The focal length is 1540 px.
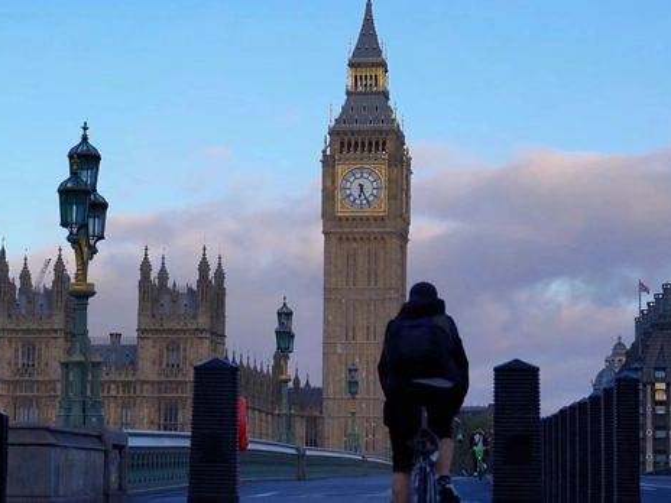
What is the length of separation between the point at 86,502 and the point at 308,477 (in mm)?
38277

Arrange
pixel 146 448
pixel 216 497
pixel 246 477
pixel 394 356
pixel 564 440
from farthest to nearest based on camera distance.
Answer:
pixel 246 477 > pixel 146 448 > pixel 564 440 > pixel 216 497 > pixel 394 356

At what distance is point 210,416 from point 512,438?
2978 mm

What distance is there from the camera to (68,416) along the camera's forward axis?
21.3 metres

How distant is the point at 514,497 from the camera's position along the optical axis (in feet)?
45.5

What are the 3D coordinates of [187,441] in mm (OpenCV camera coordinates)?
(-3284, 4215, 33975)

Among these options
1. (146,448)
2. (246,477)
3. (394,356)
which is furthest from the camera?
(246,477)

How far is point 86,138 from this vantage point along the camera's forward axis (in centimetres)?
2272

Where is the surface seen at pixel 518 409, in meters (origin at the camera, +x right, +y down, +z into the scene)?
(1.65, 1.43, 13.96)

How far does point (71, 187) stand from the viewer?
2150 cm

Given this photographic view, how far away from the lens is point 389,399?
6988mm

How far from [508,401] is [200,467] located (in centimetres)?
301

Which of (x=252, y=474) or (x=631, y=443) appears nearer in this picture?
(x=631, y=443)

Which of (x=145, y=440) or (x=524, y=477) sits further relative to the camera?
(x=145, y=440)

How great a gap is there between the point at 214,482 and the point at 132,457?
1277cm

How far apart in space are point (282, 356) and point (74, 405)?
26.3m

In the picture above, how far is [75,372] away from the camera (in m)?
21.7

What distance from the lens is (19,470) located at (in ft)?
55.6

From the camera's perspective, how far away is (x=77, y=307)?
21.0m

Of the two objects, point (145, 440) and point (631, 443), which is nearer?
point (631, 443)

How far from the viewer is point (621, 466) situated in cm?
1422

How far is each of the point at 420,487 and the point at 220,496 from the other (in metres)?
6.08

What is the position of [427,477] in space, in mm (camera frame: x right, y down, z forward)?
(403, 993, 6762)
